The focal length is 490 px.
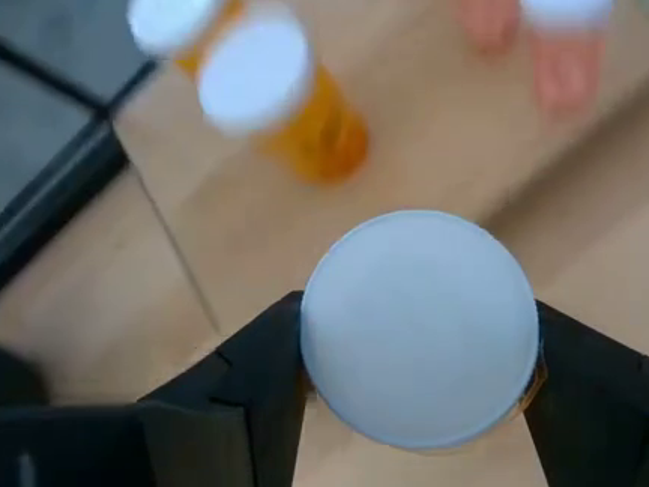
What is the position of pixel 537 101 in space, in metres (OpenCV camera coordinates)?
(0.087, -0.058, 0.191)

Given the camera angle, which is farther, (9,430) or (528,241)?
(528,241)

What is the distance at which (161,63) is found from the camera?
29.7 centimetres

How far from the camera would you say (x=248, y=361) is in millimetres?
75

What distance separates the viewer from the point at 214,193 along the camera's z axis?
0.256 metres

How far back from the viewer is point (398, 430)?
83 mm

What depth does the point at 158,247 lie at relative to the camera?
32.3 cm

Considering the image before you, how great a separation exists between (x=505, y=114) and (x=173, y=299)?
0.720 ft

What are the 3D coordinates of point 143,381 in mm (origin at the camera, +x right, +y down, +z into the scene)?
(-108, 83, 304)

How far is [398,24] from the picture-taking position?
0.753ft

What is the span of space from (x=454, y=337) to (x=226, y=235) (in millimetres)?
177

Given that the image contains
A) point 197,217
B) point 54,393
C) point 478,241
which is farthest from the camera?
point 54,393

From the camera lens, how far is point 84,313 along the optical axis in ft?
1.110

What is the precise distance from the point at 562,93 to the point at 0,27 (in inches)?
102.19

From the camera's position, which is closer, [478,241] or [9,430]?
[9,430]

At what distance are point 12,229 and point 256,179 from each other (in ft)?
0.762

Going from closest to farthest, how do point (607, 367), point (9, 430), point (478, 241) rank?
point (9, 430), point (607, 367), point (478, 241)

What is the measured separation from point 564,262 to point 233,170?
167 millimetres

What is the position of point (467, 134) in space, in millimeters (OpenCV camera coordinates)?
(61, -46, 201)

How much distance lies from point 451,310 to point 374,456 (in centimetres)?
17.0

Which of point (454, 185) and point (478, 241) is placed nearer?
point (478, 241)

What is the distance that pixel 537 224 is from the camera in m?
0.222

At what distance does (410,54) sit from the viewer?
223 millimetres
